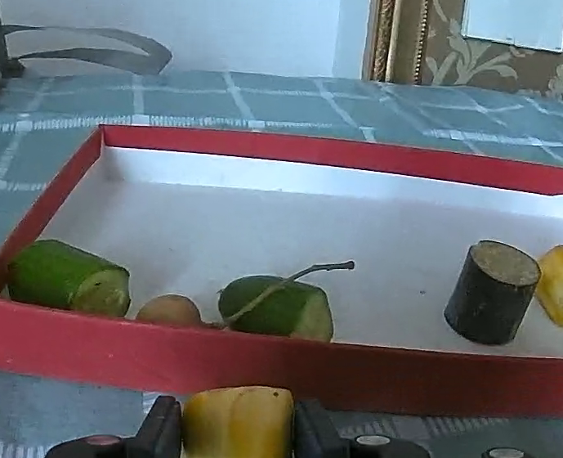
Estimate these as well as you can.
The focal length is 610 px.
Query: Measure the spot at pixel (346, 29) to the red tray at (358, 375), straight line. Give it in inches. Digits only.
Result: 26.0
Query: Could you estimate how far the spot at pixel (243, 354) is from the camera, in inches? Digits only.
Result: 7.9
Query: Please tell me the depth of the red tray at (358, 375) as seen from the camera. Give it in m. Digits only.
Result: 0.205
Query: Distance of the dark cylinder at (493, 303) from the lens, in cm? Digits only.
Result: 24.9
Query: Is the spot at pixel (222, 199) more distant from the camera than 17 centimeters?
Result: yes
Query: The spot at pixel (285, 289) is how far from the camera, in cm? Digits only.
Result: 22.7
